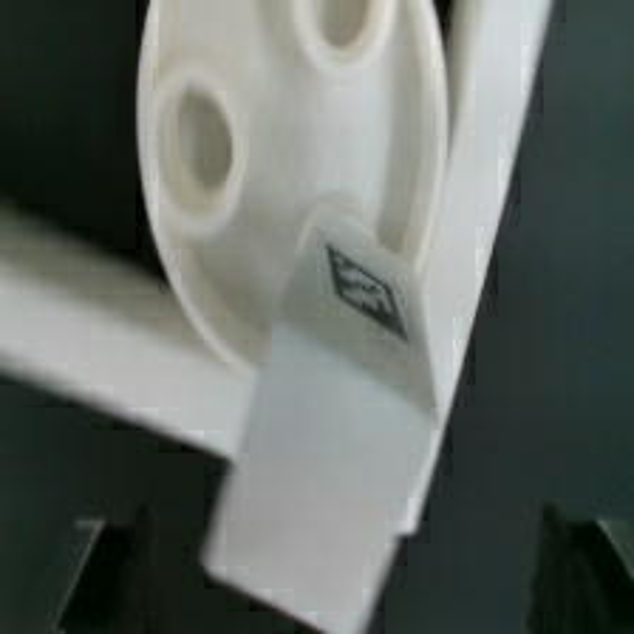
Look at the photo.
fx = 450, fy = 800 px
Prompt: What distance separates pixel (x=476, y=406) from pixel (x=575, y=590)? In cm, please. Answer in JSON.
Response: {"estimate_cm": 13.3}

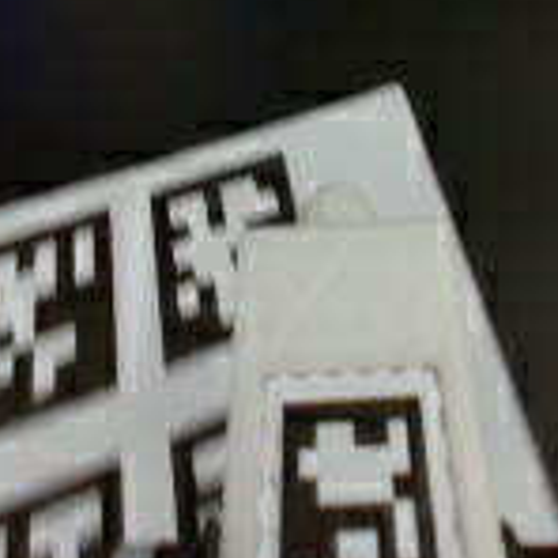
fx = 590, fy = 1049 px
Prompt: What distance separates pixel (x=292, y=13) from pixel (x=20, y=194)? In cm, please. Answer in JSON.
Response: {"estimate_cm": 11.3}

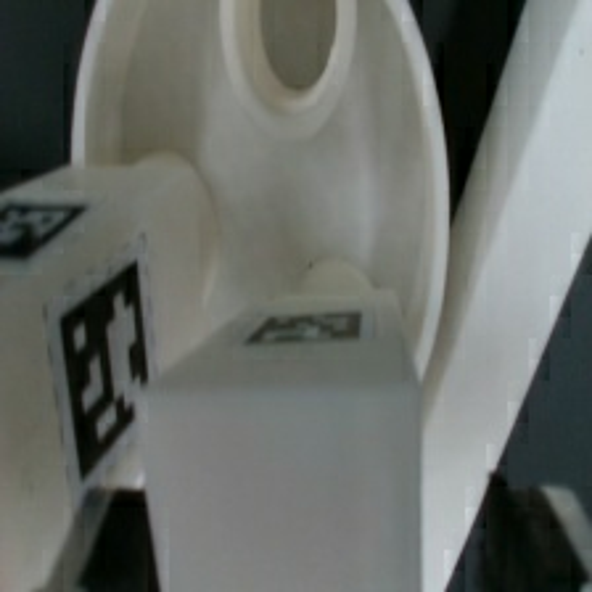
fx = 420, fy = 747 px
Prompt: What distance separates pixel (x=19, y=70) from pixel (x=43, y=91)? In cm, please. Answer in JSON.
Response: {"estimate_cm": 0.9}

